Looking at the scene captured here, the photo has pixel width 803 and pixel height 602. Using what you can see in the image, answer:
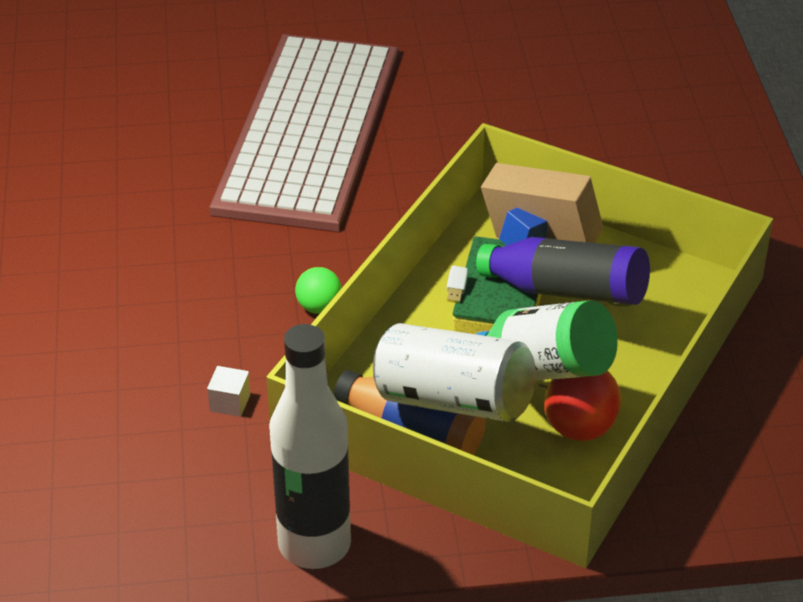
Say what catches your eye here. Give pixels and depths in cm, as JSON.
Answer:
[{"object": "can", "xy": [454, 372], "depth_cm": 149.9}, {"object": "bottle", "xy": [570, 268], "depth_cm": 163.8}]

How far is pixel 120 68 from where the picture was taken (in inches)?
79.39

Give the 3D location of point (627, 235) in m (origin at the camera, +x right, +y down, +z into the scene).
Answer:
(0.220, -0.064, 1.809)

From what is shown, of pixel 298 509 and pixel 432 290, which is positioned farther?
pixel 432 290

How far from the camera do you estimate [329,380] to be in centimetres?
166.3

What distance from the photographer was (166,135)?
6.331ft

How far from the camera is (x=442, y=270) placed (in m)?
1.771

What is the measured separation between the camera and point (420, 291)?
1.750 meters

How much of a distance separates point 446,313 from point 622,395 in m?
0.188

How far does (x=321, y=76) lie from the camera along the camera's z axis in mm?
1977

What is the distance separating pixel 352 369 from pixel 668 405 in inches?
11.30

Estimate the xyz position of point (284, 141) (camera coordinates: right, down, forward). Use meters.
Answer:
(-0.119, -0.162, 1.895)

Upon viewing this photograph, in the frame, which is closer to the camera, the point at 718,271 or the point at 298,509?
the point at 298,509

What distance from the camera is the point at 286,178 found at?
6.089ft

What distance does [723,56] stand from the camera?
203.3cm

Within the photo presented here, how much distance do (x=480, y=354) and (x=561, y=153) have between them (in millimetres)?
360

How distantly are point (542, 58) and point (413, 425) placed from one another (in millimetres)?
606
